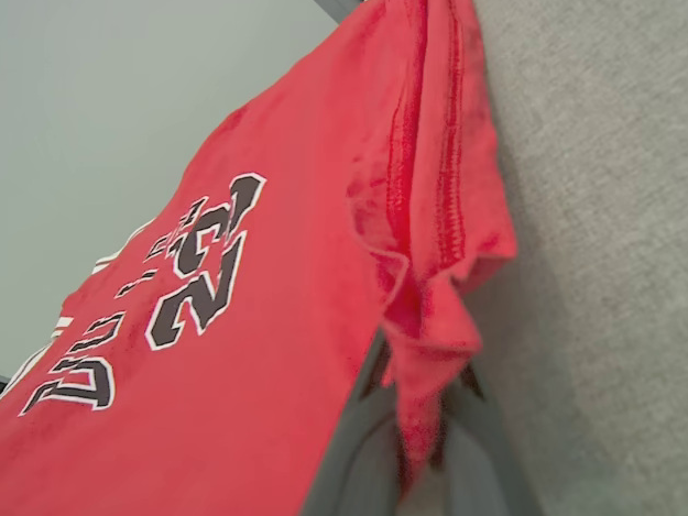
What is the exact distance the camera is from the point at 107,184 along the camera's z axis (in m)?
0.794

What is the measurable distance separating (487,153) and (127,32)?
605 mm

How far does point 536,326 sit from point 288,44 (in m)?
0.594

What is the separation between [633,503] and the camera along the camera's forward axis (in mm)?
93

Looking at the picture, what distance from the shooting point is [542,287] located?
0.129 m

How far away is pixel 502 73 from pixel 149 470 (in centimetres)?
18.8

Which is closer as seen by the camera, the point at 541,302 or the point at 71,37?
the point at 541,302

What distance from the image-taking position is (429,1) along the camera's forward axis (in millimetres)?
203

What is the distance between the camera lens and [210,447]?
18.1 centimetres

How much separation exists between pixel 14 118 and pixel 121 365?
59.0 cm

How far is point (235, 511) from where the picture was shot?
0.158 metres

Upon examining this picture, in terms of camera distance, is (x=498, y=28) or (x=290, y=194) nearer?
(x=498, y=28)

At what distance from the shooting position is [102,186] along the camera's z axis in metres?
0.797

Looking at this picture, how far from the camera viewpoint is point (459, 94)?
16.7 cm

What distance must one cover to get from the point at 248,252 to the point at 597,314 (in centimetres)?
15.4

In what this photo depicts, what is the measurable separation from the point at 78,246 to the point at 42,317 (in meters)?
0.207

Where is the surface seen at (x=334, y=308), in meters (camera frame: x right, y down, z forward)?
(-0.003, 0.016, 0.167)

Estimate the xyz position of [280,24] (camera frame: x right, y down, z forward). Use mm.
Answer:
(-70, -261, 631)

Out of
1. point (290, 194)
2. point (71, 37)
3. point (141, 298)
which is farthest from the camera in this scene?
point (71, 37)

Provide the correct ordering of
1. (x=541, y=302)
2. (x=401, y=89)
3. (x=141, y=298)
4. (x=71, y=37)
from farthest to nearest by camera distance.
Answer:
1. (x=71, y=37)
2. (x=141, y=298)
3. (x=401, y=89)
4. (x=541, y=302)

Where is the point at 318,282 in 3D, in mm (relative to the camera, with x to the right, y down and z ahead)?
(-8, 8, 181)

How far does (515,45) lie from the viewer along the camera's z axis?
0.187 m
